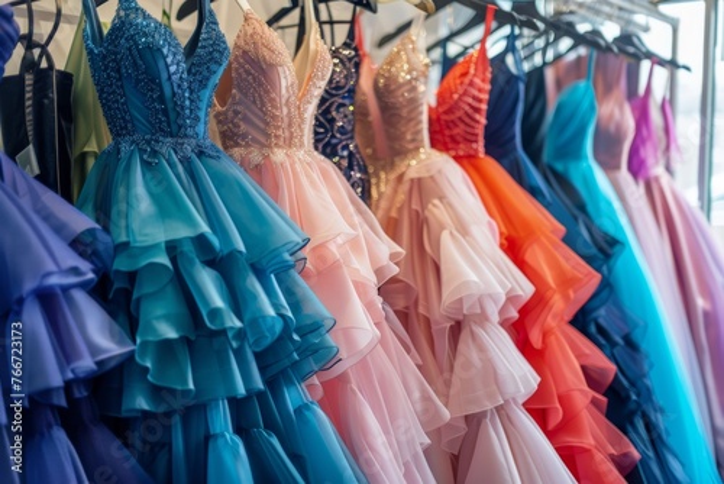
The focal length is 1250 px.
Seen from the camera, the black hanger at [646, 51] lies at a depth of 4.0 m.
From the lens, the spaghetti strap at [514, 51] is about 3.6 m away.
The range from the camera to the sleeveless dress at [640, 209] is 3.8 m.
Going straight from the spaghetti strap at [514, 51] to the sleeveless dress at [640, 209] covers 0.6 m.
